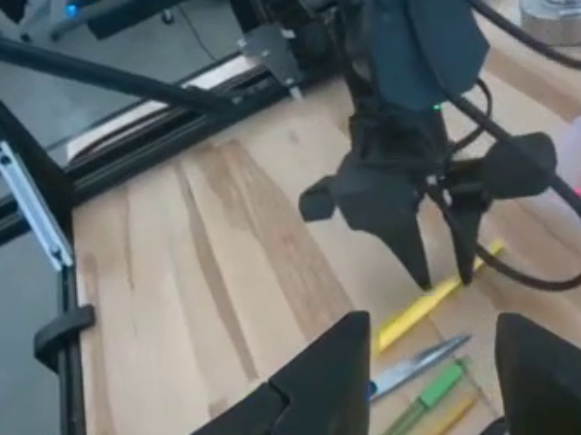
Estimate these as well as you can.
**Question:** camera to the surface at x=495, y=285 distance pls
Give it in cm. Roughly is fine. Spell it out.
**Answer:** Forty-one centimetres

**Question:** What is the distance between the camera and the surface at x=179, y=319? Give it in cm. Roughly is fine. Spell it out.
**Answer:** Fifty-two centimetres

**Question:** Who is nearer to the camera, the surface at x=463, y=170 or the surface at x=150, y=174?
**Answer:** The surface at x=463, y=170

